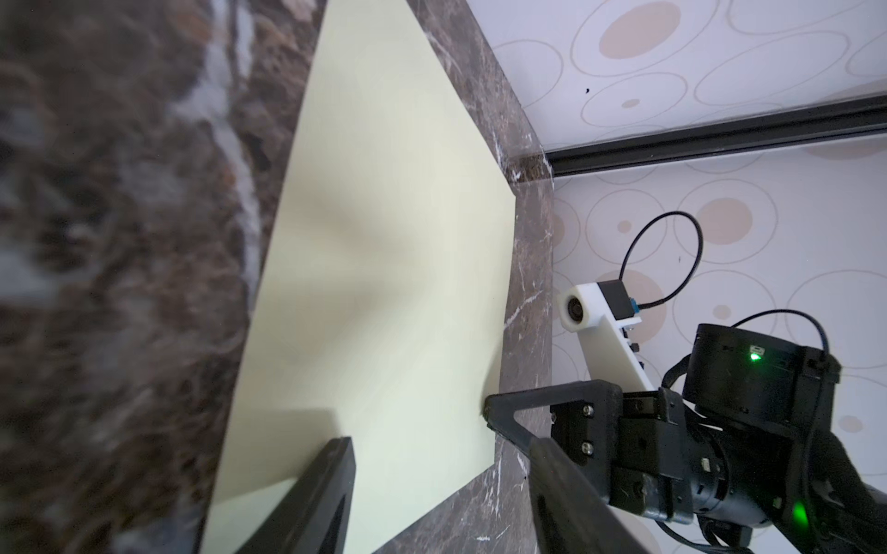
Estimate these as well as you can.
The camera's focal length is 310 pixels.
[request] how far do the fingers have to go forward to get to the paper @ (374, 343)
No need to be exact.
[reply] 3 centimetres
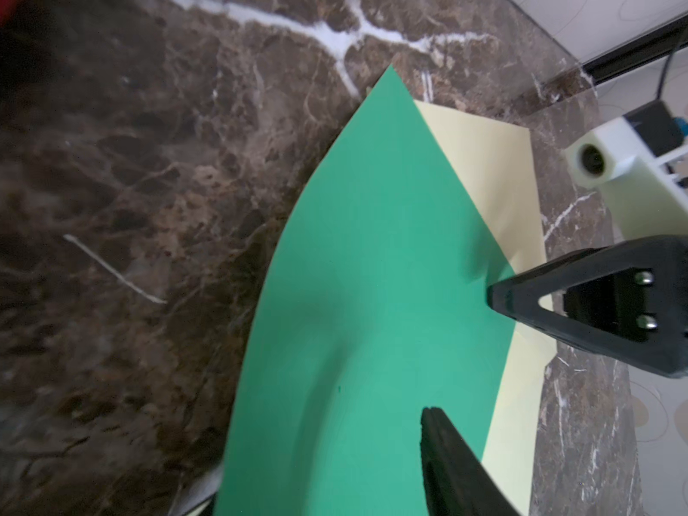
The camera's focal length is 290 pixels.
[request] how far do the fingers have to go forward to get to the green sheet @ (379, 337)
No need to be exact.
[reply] 4 centimetres
